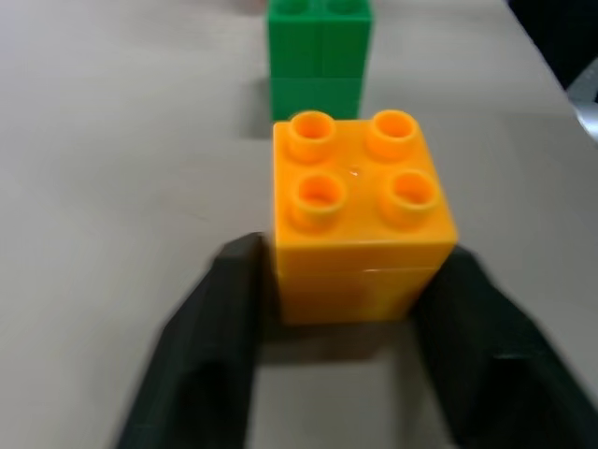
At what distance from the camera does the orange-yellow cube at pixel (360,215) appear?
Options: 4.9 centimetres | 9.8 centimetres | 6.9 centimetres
6.9 centimetres
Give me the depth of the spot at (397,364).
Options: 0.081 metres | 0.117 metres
0.081 metres
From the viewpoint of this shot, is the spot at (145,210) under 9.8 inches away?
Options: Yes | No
Yes
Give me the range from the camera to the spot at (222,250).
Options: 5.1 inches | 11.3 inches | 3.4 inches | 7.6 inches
3.4 inches
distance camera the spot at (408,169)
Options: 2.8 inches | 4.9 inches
2.8 inches
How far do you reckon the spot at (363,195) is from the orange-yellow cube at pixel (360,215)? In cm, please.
0.5 centimetres
